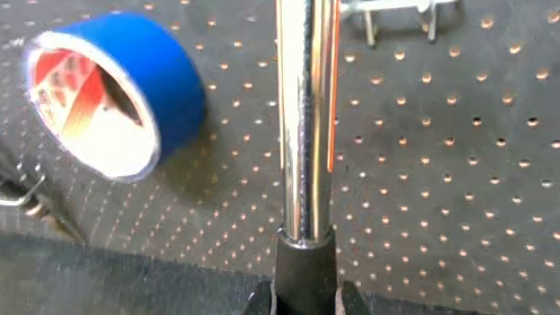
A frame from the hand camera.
<question>Is the camera more than 4 centimeters away from the hammer at (306, 114)?</question>
<answer>Yes.</answer>
<question>What's the z-distance of pixel (306, 51) from the camera?</question>
<answer>It's about 6.6 centimeters away.</answer>
<question>Next, the distance between pixel (41, 166) and the hammer at (306, 114).</question>
<answer>Around 39.8 centimeters, point to point.</answer>
<question>Under 40 centimeters from the camera, pixel (257, 54)?</question>
<answer>Yes.</answer>
